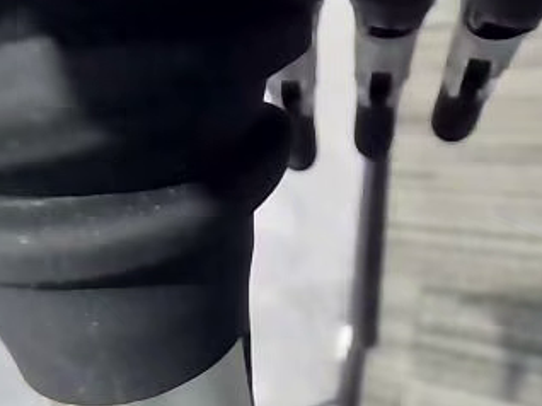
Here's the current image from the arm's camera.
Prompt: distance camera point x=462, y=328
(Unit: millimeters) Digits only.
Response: 595

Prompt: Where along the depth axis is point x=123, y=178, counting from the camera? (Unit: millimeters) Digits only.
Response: 57

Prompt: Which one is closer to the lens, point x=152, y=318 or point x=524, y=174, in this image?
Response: point x=152, y=318

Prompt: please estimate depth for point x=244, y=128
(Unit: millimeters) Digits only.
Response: 64

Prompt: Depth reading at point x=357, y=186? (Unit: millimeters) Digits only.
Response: 643

